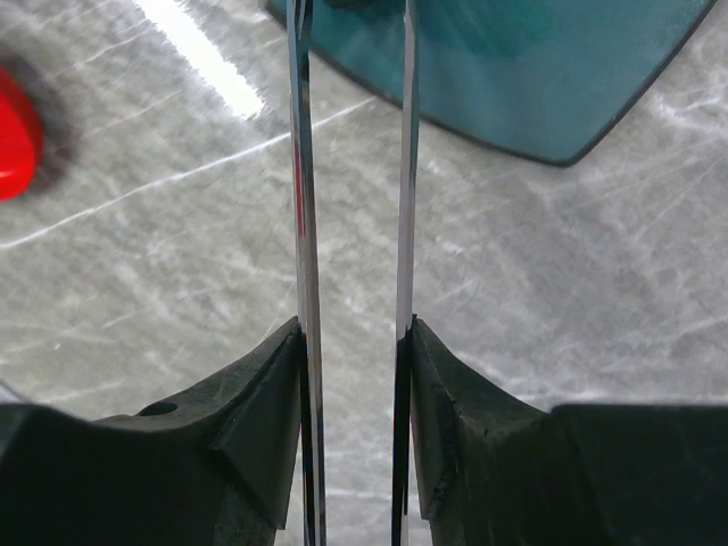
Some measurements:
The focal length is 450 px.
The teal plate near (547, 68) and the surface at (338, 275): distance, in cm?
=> Looks like 16.1cm.
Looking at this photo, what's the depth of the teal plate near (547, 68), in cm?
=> Maybe 20.4cm.
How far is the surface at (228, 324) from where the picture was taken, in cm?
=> I'd estimate 31.1cm.
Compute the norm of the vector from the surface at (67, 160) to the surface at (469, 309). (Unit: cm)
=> It's about 26.6cm.
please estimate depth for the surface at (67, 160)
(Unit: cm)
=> It's about 27.4cm away.
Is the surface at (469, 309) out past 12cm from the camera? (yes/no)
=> Yes.
